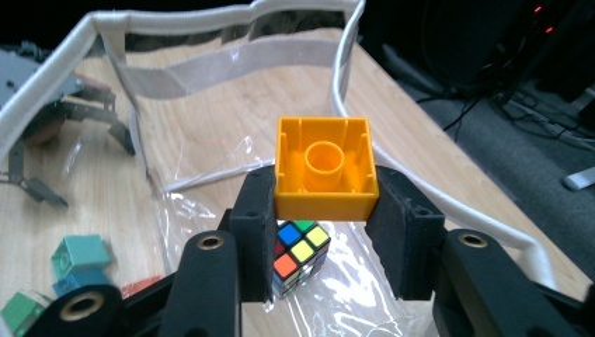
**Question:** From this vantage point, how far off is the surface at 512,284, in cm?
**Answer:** 5.3

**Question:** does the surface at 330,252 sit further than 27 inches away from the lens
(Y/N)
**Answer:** N

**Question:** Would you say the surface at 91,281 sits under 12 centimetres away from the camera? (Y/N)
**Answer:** N

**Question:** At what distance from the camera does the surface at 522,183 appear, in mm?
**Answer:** 1323

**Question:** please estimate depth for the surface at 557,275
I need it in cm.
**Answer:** 33.3

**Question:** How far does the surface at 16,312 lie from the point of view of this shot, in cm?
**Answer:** 22.3

